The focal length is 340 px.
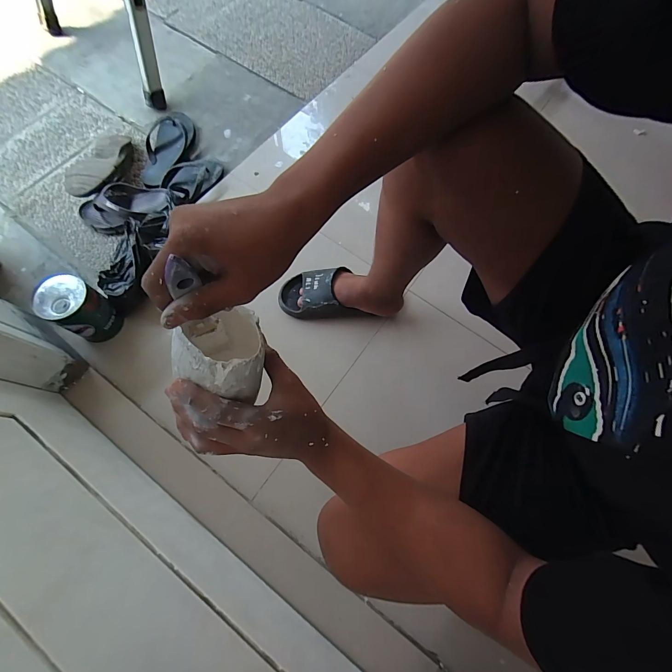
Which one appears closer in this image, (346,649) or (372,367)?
(346,649)

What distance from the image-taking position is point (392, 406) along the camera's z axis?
0.803 m

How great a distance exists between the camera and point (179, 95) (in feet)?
3.434

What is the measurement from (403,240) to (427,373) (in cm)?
42.3

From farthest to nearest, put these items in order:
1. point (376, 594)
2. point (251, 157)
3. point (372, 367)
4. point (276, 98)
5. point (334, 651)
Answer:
point (276, 98) > point (251, 157) > point (372, 367) > point (334, 651) > point (376, 594)

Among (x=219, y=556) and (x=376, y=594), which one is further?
(x=219, y=556)

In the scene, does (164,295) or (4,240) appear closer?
(164,295)

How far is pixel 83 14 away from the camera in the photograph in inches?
47.69

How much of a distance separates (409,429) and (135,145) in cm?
109.1

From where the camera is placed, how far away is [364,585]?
1.224ft

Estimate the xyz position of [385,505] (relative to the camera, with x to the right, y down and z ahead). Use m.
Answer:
(0.049, 0.170, 0.338)

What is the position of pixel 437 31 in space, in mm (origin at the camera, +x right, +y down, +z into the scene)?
(76, -226, 250)

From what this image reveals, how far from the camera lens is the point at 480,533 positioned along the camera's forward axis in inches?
12.58

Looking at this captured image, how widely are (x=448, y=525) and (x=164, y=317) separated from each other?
0.315 m

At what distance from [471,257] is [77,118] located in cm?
123.0

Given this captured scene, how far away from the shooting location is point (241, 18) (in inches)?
45.73

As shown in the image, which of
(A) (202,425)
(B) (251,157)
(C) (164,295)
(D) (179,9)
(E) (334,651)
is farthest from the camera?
(D) (179,9)

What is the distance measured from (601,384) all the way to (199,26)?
155.1 cm

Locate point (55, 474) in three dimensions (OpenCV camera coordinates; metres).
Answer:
(-0.386, 0.191, 0.463)

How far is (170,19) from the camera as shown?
1150 millimetres

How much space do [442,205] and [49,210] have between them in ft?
3.419

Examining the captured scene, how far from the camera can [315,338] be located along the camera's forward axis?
2.605ft

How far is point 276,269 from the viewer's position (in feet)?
0.877
